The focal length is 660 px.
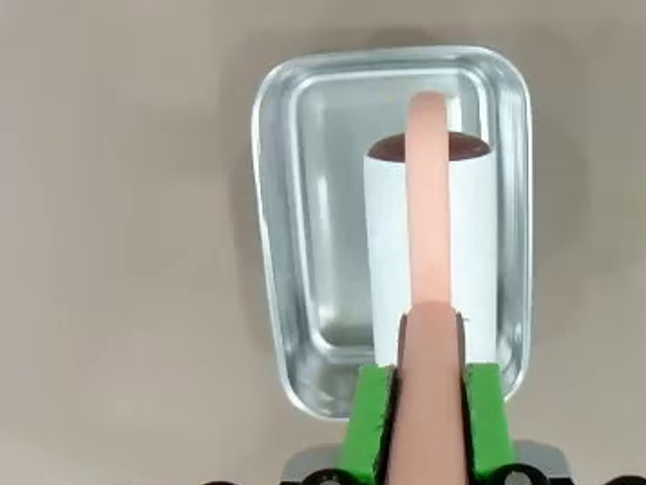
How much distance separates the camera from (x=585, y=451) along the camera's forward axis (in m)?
0.398

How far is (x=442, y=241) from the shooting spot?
0.163m

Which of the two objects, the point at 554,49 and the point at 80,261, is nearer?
the point at 554,49

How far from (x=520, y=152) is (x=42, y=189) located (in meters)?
0.271

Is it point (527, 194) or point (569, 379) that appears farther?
point (569, 379)

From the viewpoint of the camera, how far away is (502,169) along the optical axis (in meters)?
0.327

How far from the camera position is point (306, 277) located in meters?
0.362

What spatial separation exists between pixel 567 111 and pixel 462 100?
6.0cm

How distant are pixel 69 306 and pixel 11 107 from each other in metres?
0.125

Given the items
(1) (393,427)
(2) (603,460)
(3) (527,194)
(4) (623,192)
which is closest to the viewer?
(1) (393,427)

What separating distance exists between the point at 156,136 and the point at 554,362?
27.1cm

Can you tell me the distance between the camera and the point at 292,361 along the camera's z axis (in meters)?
0.336

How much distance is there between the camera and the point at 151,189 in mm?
366

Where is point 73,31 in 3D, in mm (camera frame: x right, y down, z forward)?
(-145, -117, 343)

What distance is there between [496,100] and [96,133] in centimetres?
22.2

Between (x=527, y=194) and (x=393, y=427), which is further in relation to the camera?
(x=527, y=194)

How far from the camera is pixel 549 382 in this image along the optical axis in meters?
0.385

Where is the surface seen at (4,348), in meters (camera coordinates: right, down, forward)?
(-0.215, 0.070, 0.403)

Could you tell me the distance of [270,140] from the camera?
1.021 ft

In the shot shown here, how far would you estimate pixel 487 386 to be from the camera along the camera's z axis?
136 mm

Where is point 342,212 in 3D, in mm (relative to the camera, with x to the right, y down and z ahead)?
(11, -16, 361)

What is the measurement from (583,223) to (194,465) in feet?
0.959

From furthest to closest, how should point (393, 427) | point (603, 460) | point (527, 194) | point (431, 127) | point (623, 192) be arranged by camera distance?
point (603, 460) > point (623, 192) > point (527, 194) > point (431, 127) > point (393, 427)
